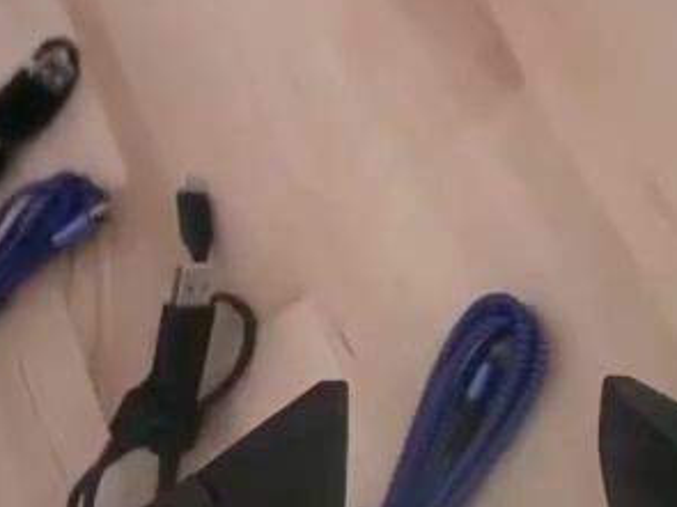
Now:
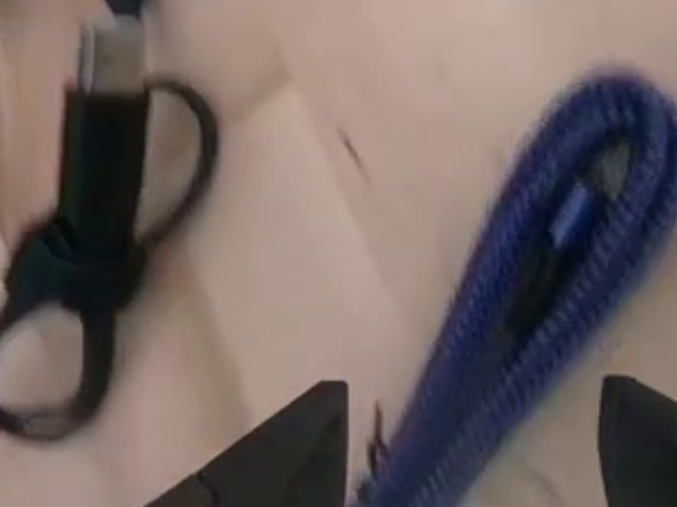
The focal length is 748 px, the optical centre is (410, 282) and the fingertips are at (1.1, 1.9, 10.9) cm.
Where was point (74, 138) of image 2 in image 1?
[165, 335]
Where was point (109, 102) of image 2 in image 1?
[190, 310]
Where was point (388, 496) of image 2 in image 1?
out of view
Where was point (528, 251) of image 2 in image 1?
[455, 404]
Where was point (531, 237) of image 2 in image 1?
[456, 395]
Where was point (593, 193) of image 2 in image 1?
[492, 367]
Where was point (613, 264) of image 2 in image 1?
[507, 406]
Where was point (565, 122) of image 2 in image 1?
[476, 318]
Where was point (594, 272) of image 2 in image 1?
[496, 413]
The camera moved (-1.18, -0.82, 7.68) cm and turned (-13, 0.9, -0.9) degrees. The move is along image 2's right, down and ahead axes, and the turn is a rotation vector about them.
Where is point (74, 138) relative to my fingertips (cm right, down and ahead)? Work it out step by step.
Same point in image 1: (165, 335)
Lens distortion: small
With the camera's turn undone = (165, 335) rotated by (13, -0.9, 0.9) degrees = (150, 160)
Parallax in x = 150 - 74 = 76 px
Pixels from centre = 150 - 410 = -260 px
Depth = (focal length · move right - pixels from centre · move ahead) / parallax = (748 · (-1.18) - (-260) · 7.68) / 76 = (-882.64 - (-1996.8)) / 76 = 1114.16 / 76 = 14.7 cm
Right of the camera = (x - centre x) · depth / focal length = (74 - 410) · 14.7 / 748 = -6.6 cm
Down from the camera = (y - centre y) · depth / focal length = (138 - 282) · 14.7 / 748 = -2.8 cm
Offset = (right, down, depth) - fingertips = (-6.6, -2.8, 14.7) - (1.1, 1.9, 10.9) = (-7.7, -4.7, 3.8) cm
Would closing now pinch that exact spot? no
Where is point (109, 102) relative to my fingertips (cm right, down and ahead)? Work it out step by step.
Same point in image 1: (190, 310)
Lens distortion: small
With the camera's turn undone = (190, 310) rotated by (13, -0.9, 0.9) degrees = (174, 135)
Parallax in x = 174 - 109 = 65 px
Pixels from centre = 174 - 410 = -236 px
Depth = (focal length · move right - pixels from centre · move ahead) / parallax = (748 · (-1.18) - (-236) · 7.68) / 65 = (-882.64 - (-1812.48)) / 65 = 929.84 / 65 = 14.3 cm
Right of the camera = (x - centre x) · depth / focal length = (109 - 410) · 14.3 / 748 = -5.8 cm
Down from the camera = (y - centre y) · depth / focal length = (102 - 282) · 14.3 / 748 = -3.4 cm
Offset = (right, down, depth) - fingertips = (-5.8, -3.4, 14.3) - (1.1, 1.9, 10.9) = (-6.9, -5.3, 3.4) cm
Would closing now pinch that exact spot? no
